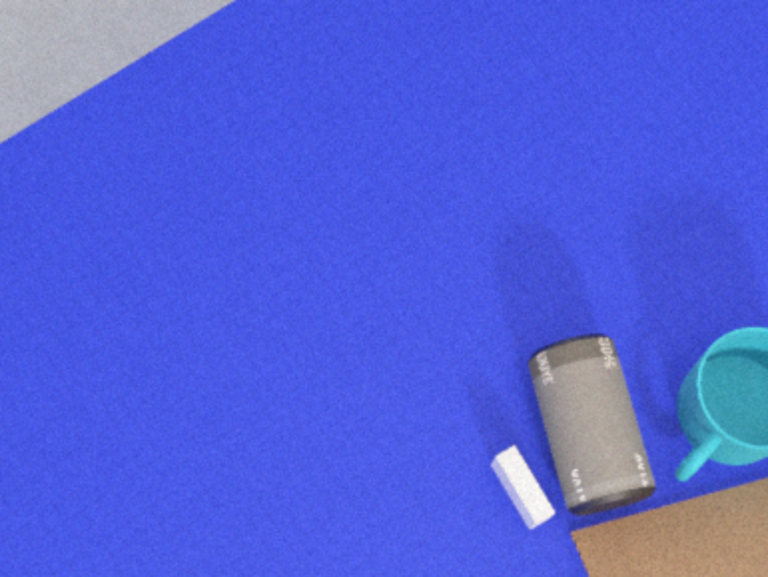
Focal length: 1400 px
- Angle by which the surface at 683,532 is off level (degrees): 31
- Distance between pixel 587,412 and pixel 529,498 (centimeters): 7.5
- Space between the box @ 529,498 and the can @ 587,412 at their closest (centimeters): 1.1
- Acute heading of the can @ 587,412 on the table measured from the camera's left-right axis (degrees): 77
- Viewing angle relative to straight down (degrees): 17
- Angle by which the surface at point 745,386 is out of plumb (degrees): 90
